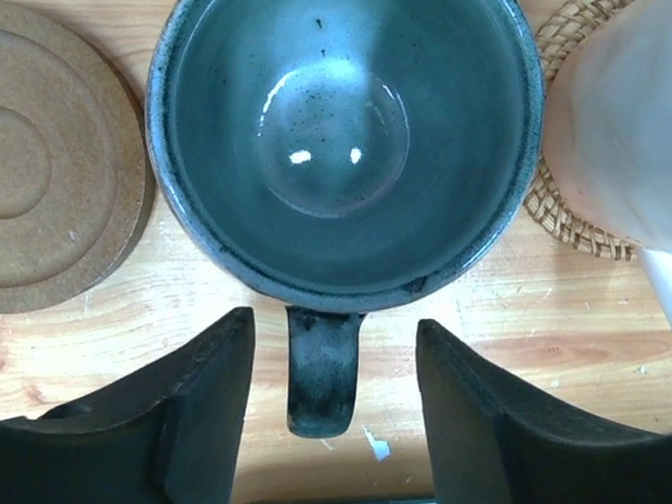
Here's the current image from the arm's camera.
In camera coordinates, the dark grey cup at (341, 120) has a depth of 12.8cm.
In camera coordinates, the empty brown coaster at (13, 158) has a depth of 18.2cm.
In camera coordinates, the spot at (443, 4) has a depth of 10.8cm.
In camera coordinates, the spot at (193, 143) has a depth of 10.5cm.
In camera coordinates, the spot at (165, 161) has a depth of 9.8cm.
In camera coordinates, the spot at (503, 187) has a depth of 10.7cm.
